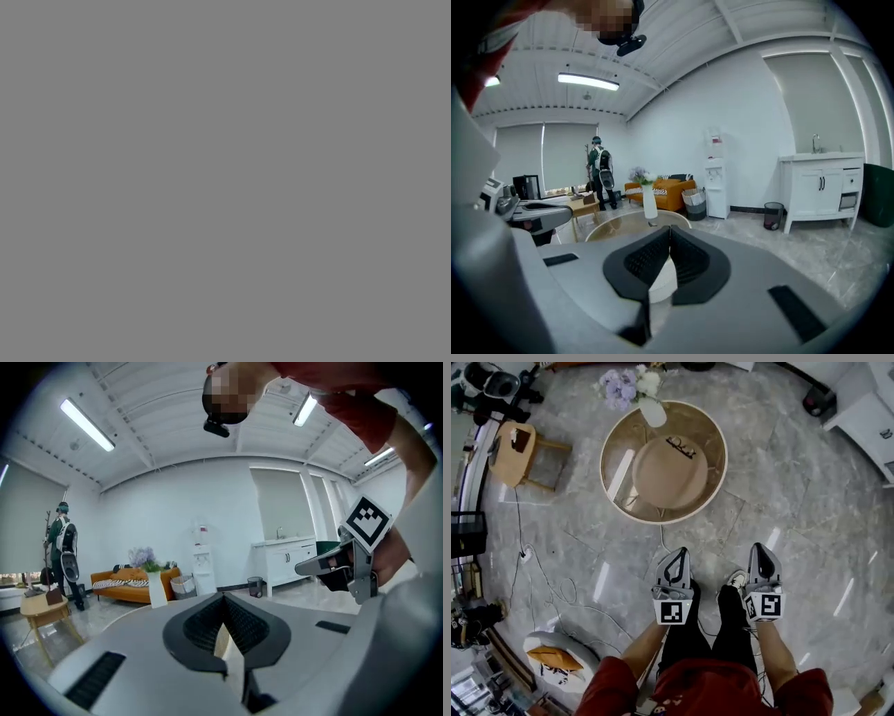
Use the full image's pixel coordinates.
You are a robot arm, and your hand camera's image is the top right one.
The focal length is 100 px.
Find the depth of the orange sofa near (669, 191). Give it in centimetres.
It's roughly 146 cm from the lens.

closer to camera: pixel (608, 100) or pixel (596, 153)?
Looks like pixel (596, 153).

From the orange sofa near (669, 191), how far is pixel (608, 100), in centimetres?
319 cm or so.

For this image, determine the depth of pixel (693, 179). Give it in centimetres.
It's 196 cm away.

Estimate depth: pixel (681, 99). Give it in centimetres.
The camera is 195 cm from pixel (681, 99).

